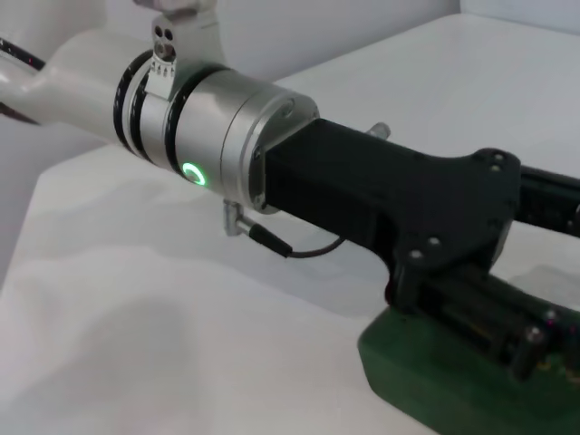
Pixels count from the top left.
Pixel (x=208, y=140) is how far from the camera? Answer in inches. Round it. Use a full sentence.
=> The distance from the camera to pixel (x=208, y=140) is 10in.
What depth would a depth sensor at the camera report for pixel (x=155, y=401)? Answer in inches. Round it. Use a full sentence.
=> The range from the camera to pixel (x=155, y=401) is 13in.
How far is pixel (x=198, y=213) from where the picture was taken? Answer in inches. Round it. Use a full sentence.
=> The picture puts pixel (x=198, y=213) at a depth of 21in.
